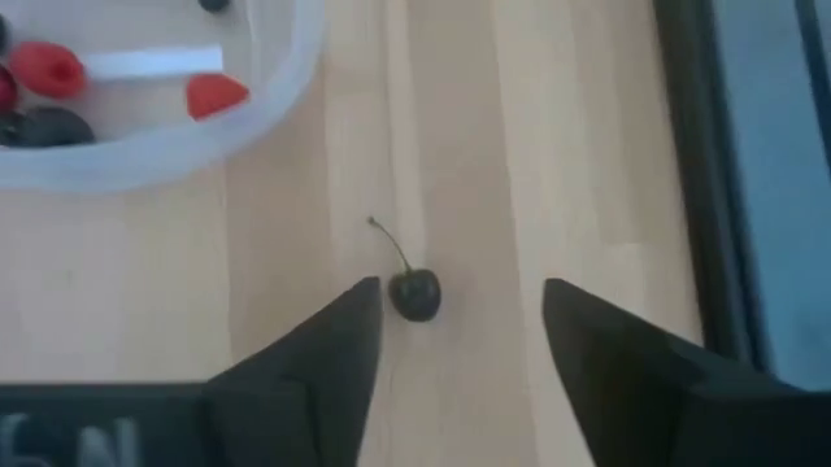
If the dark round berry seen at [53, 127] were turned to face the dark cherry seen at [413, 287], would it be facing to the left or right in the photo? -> Right
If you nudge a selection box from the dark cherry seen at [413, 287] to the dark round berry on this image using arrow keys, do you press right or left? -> Left
